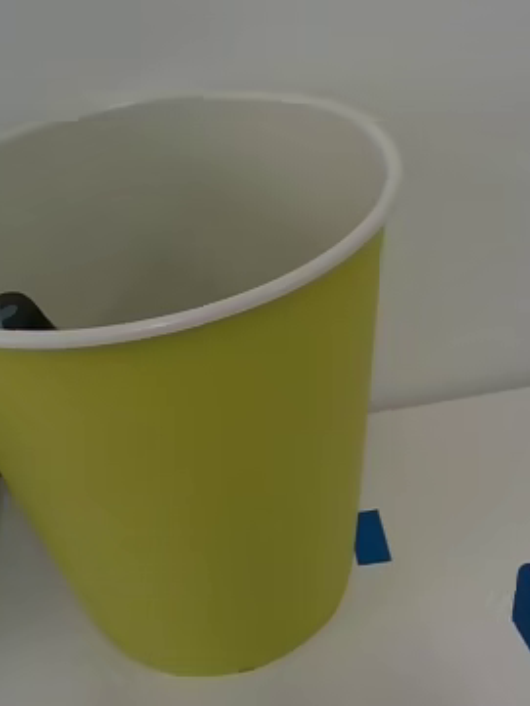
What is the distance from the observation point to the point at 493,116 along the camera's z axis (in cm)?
41.8

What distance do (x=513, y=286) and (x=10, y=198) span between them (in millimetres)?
304

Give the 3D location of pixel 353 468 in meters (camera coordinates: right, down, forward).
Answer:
(0.040, 0.053, 0.352)

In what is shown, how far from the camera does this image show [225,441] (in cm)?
26.6

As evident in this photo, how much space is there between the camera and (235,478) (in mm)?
282

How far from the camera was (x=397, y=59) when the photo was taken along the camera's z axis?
1.287 ft

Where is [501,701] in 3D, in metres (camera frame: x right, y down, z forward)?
(0.109, 0.161, 0.354)

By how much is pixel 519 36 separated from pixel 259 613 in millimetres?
310

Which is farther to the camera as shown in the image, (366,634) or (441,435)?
(441,435)

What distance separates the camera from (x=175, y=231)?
1.331ft

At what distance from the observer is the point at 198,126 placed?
0.376m

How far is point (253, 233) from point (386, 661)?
224 millimetres

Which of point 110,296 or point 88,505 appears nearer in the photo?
point 88,505

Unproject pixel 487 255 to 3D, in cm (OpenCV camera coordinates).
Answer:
(13.3, -5.8, 47.0)

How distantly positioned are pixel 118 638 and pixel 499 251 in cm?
30.9

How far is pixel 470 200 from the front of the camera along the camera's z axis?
0.446m

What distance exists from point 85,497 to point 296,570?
110 millimetres

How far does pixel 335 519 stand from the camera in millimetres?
351

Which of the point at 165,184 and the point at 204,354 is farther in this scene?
the point at 165,184

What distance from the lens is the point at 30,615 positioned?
41.7 centimetres

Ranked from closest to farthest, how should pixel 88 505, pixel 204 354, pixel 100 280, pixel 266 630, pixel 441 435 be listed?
pixel 204 354 → pixel 88 505 → pixel 266 630 → pixel 100 280 → pixel 441 435

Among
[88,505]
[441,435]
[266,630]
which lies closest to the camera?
[88,505]

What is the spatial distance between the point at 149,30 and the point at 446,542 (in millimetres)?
309
